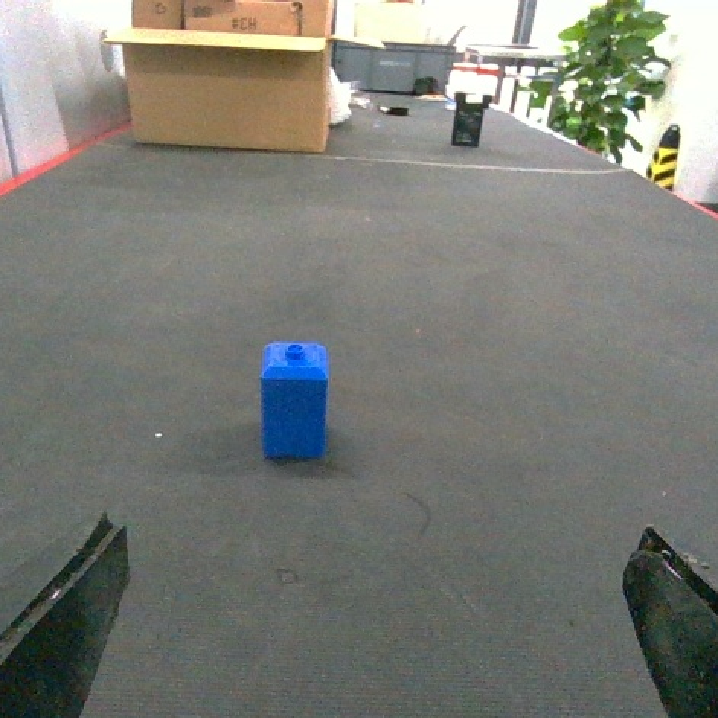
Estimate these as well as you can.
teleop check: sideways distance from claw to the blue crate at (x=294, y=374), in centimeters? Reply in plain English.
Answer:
Probably 3.1 cm left.
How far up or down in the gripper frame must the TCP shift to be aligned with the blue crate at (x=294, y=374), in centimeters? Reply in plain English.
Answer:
You'd move 14.0 cm down.
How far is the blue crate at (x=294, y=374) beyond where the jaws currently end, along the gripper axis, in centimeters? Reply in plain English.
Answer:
Approx. 28.9 cm.
